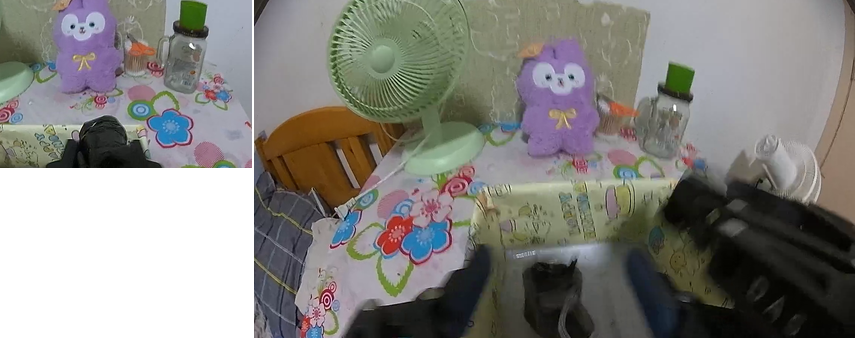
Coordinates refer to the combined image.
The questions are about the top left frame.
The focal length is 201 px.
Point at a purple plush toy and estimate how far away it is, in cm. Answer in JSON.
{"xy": [86, 41], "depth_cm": 38.7}
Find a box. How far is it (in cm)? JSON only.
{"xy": [26, 142], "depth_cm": 23.0}
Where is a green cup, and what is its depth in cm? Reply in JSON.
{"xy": [193, 15], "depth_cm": 31.8}
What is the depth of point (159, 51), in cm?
45.1
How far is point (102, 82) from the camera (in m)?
0.41
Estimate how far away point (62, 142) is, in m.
0.23
